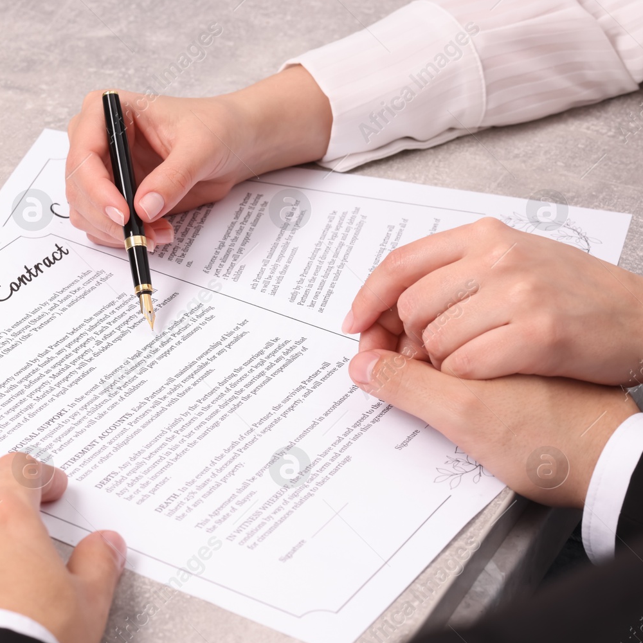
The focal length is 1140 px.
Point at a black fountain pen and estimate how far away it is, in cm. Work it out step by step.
Position in the image: (128, 193)
Endpoints: (110, 92), (153, 328)
Apparent span = √((153 - 110)² + (328 - 92)²) = 240 px
Actual span ≈ 11.3 cm
Distance from the camera = focal length × actual span / apparent span = 1140 × 11.3 / 240 = 53.7 cm
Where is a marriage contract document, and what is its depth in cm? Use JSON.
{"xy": [179, 397], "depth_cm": 47.7}
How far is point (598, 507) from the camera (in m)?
0.45
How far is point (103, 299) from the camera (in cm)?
52.8
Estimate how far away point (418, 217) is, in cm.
55.7
